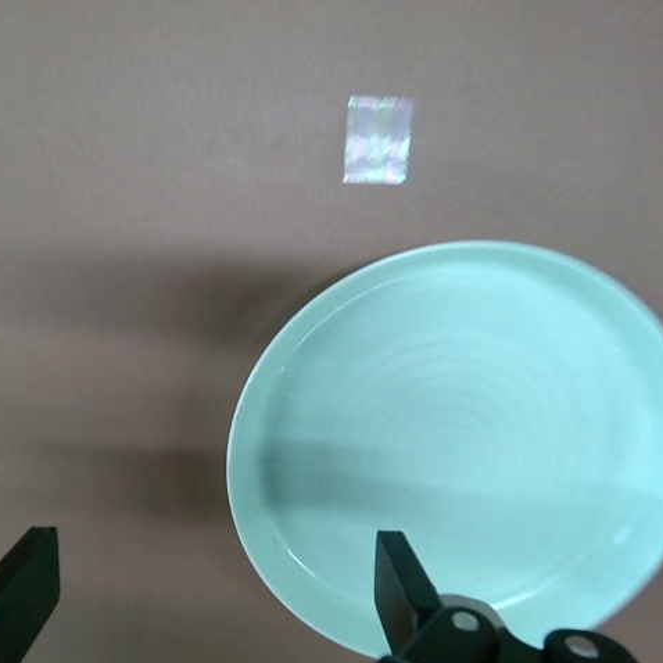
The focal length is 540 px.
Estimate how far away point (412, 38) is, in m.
0.196
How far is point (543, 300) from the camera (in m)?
0.212
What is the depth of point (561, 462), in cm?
22.9
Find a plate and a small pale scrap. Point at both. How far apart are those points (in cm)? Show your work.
Plate: pixel (477, 395), depth ≈ 22.4 cm
Small pale scrap: pixel (379, 121), depth ≈ 20.3 cm
Gap in the image plane ≈ 11.6 cm
Depth gap = 22.4 - 20.3 = 2.1 cm
Straight-line distance = √(gap in the image plane² + depth gap²) = √(11.6² + 2.1²) = 11.8 cm
